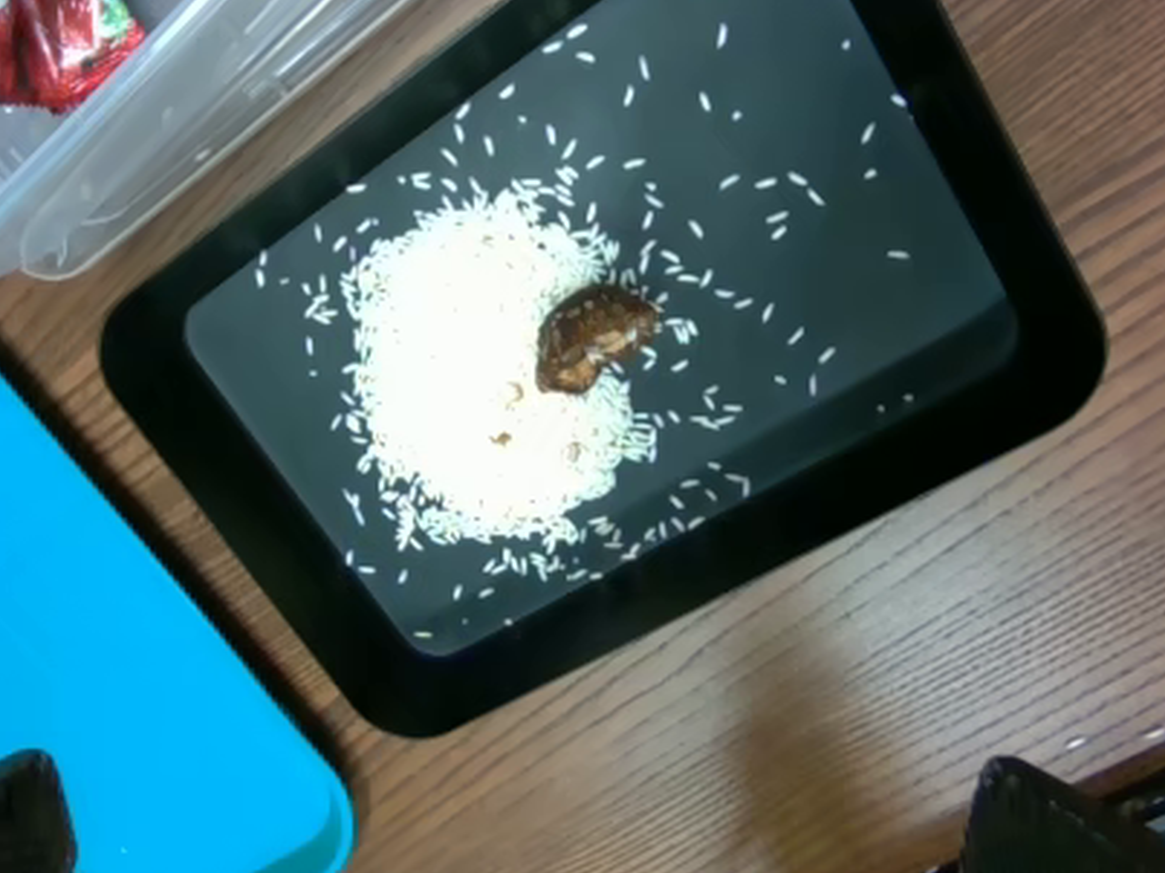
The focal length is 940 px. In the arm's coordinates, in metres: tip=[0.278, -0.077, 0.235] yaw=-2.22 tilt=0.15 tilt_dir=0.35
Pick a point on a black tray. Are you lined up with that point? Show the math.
Black tray: at (966, 362)
Where the gripper would land: (604, 339)
Gap right in the picture ≈ 0.117 m
Gap up in the picture ≈ -0.009 m
Picture right, in the arm's axes = (cos(yaw), sin(yaw)) = (cos(-2.22), sin(-2.22)) = (-0.605, -0.797)
Picture up, in the arm's axes = (-sin(yaw), cos(yaw)) = (0.797, -0.605)
Move = gap right · picture right + gap up · picture up = 0.117 · (-0.605, -0.797) + (-0.009) · (0.797, -0.605) = (-0.078, -0.088) m
Target = tip + move = (0.278, -0.077) + (-0.078, -0.088) = (0.200, -0.165) m
Length of the move = √((-0.078)² + (-0.088)²) = 0.118 m
Lined up (within 0.02 m)? 0.118 ≥ 0.02, so no
